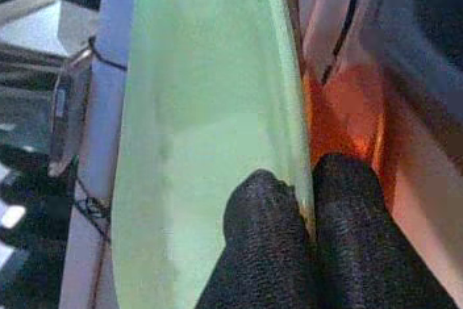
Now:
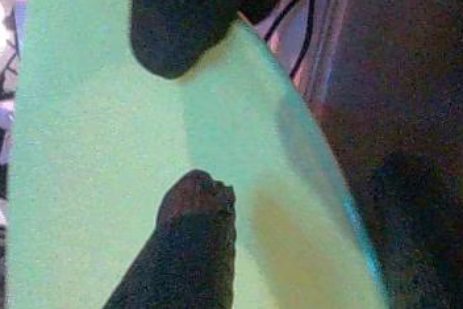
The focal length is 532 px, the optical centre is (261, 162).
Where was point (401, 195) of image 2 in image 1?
on the gripper
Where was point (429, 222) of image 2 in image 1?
on the gripper
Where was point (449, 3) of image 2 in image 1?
out of view
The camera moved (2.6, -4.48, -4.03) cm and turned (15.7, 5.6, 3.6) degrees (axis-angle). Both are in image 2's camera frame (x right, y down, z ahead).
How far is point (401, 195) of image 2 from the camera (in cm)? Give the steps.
Match in image 1: it moves with the camera, so can't triangulate
Depth ≈ 8.7 cm
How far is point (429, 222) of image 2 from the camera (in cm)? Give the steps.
Match in image 1: it moves with the camera, so can't triangulate
Depth ≈ 7.8 cm
